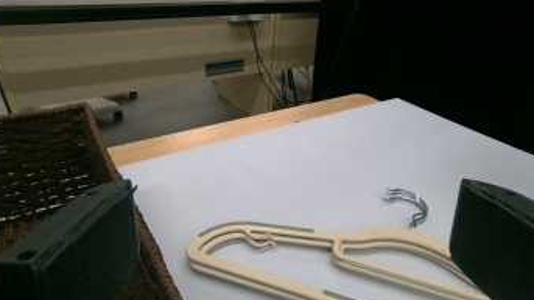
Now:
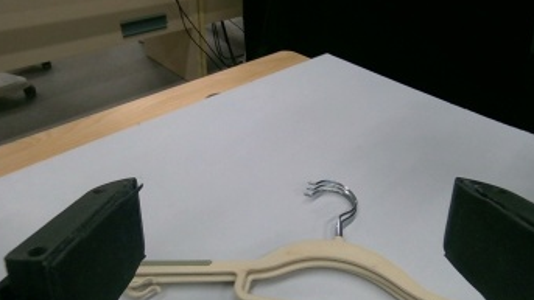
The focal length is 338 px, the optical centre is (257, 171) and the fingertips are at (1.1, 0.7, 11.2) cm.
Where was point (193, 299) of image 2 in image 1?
[300, 254]
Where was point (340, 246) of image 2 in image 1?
[415, 234]
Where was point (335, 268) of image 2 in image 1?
[410, 250]
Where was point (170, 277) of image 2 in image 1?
[282, 237]
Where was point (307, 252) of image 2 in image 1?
[388, 234]
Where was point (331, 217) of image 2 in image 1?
[405, 217]
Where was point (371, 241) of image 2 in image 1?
[440, 237]
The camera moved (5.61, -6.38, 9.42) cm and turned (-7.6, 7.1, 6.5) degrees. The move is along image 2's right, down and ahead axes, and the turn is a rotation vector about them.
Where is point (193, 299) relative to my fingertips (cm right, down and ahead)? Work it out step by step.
In image 1: (300, 254)
Lens distortion: small
Corrected for the turn = (300, 254) rotated by (7.6, -7.1, -6.5) degrees = (264, 204)
Shift in y = 204 - 299 = -95 px
Pixels from centre = 204 - 171 = 33 px
Depth = (focal length × move down - pixels from centre × move ahead) / shift = (338 × (-6.38) - 33 × 9.42) / (-95) = (-2156.44 - 310.86) / (-95) = -2467.3 / (-95) = 26.0 cm
Right of the camera = (x - centre x) × depth / focal length = (193 - 257) × 26.0 / 338 = -4.9 cm
Down from the camera = (y - centre y) × depth / focal length = (299 - 171) × 26.0 / 338 = 9.8 cm
From the fingertips = (right, down, depth) - fingertips = (-4.9, 9.8, 26.0) - (1.1, 0.7, 11.2) = (-6.0, 9.1, 14.8) cm
Between the fingers? no
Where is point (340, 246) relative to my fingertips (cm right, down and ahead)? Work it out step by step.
In image 1: (415, 234)
Lens distortion: small
Corrected for the turn = (415, 234) rotated by (7.6, -7.1, -6.5) degrees = (368, 172)
Shift in y = 172 - 246 = -74 px
Pixels from centre = 172 - 171 = 1 px
Depth = (focal length × move down - pixels from centre × move ahead) / shift = (338 × (-6.38) - 1 × 9.42) / (-74) = (-2156.44 - 9.42) / (-74) = -2165.86 / (-74) = 29.3 cm
Right of the camera = (x - centre x) × depth / focal length = (340 - 257) × 29.3 / 338 = 7.2 cm
Down from the camera = (y - centre y) × depth / focal length = (246 - 171) × 29.3 / 338 = 6.5 cm
From the fingertips = (right, down, depth) - fingertips = (7.2, 6.5, 29.3) - (1.1, 0.7, 11.2) = (6.1, 5.8, 18.1) cm
Between the fingers? no
